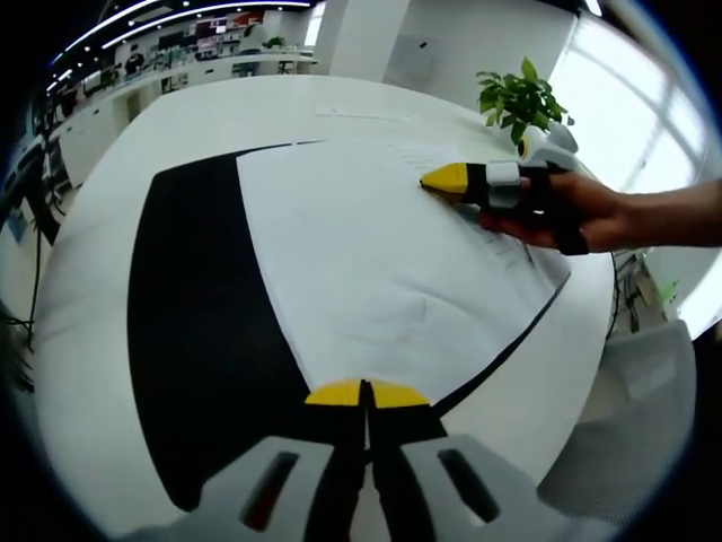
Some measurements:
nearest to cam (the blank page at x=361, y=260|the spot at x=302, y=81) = The blank page at x=361, y=260
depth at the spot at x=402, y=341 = 14.0 cm
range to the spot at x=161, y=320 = 11.0 cm
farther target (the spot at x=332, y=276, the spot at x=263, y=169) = The spot at x=263, y=169
